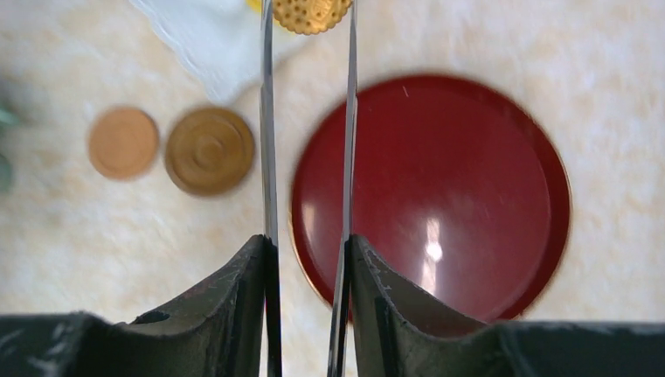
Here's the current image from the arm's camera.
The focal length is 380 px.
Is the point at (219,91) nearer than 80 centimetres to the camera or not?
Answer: yes
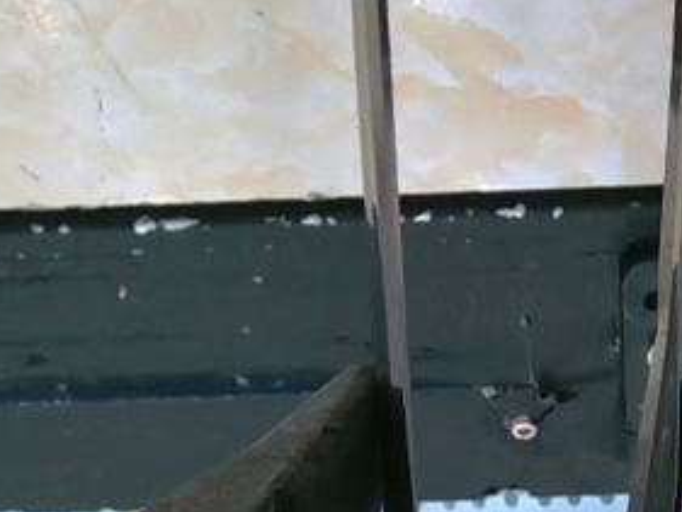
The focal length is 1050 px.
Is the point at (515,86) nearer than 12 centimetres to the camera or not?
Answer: no
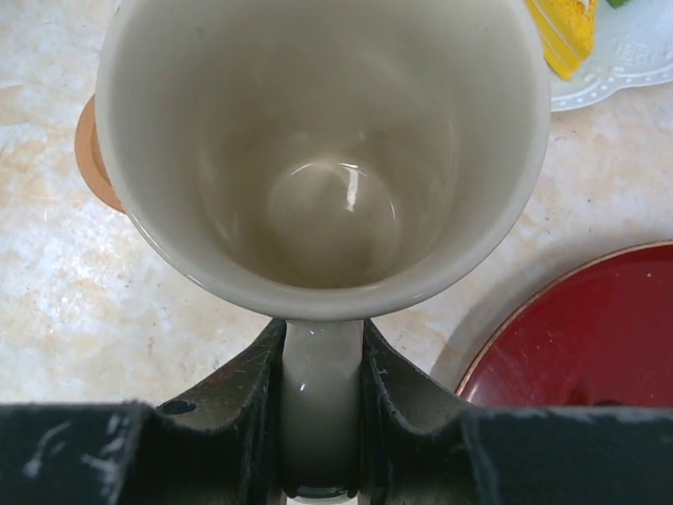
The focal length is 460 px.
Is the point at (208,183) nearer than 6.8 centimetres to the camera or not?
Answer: no
